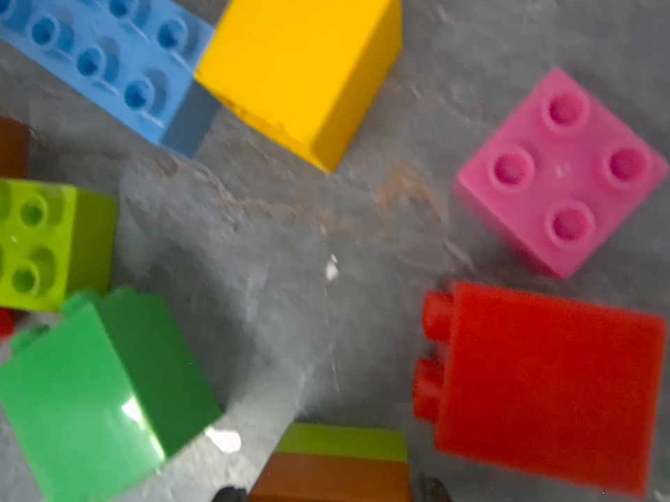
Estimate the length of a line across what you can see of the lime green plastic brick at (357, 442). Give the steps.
Actual span ≈ 3.1 cm
Opposite edges: (282, 436), (407, 447)
Apparent span = √((407 - 282)² + (447 - 436)²) = 125 px
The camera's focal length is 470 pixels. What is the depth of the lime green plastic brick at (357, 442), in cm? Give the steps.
Depth = focal length · actual span / apparent span = 470 · 3.1 / 125 = 11.7 cm
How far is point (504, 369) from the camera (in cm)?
9.1
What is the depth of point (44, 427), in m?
0.11
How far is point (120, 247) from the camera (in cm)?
14.1
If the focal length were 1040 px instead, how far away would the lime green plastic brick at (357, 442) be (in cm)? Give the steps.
Depth = focal length · actual span / apparent span = 1040 · 3.1 / 125 = 25.8 cm
